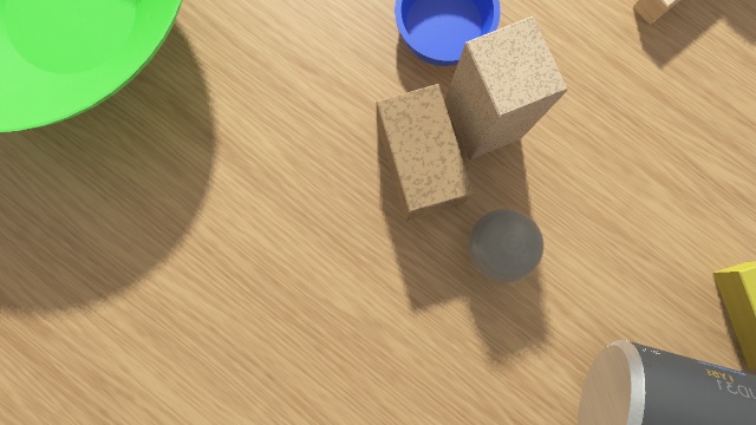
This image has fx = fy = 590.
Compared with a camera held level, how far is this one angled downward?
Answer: 83 degrees
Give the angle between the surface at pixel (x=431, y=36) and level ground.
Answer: 0 degrees
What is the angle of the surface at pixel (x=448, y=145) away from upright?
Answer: 90 degrees
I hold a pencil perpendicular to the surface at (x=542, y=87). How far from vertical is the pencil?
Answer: 0 degrees
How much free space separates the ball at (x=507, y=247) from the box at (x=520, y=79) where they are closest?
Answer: 0.036 m
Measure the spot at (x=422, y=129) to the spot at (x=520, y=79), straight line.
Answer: 0.067 m
